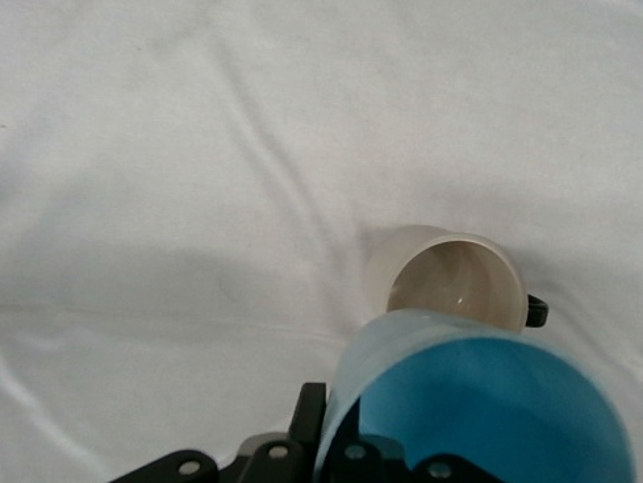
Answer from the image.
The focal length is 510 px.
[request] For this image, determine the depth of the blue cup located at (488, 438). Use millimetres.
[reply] 185 mm
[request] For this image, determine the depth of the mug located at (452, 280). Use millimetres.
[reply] 375 mm
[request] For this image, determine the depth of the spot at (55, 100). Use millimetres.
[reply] 353 mm
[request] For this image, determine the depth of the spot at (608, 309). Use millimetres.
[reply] 407 mm
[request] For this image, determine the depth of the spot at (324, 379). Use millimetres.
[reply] 394 mm
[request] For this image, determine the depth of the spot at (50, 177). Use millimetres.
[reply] 359 mm
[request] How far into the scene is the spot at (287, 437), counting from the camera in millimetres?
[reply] 126 mm
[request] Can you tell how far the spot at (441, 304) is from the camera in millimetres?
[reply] 379 mm
